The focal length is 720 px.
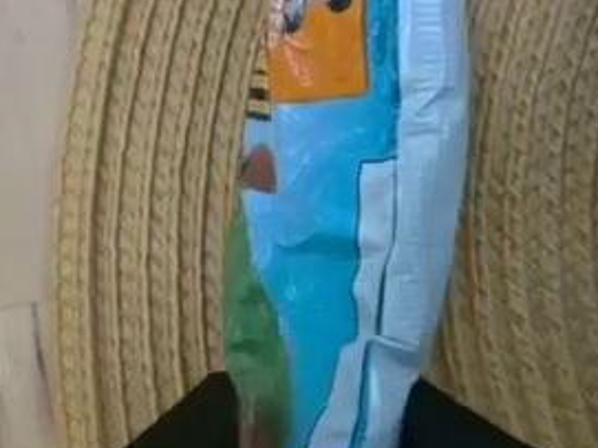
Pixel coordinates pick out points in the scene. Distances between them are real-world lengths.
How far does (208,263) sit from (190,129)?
25 mm

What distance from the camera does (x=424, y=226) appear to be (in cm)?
8.9

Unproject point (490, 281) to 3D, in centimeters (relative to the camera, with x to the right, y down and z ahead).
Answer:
(3.1, 1.0, 11.9)

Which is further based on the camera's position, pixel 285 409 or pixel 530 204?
pixel 530 204

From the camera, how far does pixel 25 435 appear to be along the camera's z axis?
0.13 m

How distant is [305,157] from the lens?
3.58 inches

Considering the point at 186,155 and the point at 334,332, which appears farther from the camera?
the point at 186,155

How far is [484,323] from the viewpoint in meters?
0.12

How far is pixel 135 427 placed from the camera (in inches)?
4.80

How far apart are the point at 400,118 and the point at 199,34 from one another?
0.184ft

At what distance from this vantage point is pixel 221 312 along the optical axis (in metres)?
0.12

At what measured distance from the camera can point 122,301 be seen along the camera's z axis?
12.6 centimetres

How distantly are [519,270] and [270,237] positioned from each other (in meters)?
0.05

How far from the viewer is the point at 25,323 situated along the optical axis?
130 millimetres

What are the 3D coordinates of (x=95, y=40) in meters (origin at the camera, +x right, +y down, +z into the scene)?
(-0.039, -0.034, 0.136)

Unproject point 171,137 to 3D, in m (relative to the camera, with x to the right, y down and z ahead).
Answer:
(-0.023, -0.015, 0.130)

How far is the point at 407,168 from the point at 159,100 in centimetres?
5.9

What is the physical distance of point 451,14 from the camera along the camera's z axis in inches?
3.70

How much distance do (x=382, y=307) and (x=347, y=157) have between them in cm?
1.9

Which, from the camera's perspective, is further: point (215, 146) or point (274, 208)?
point (215, 146)
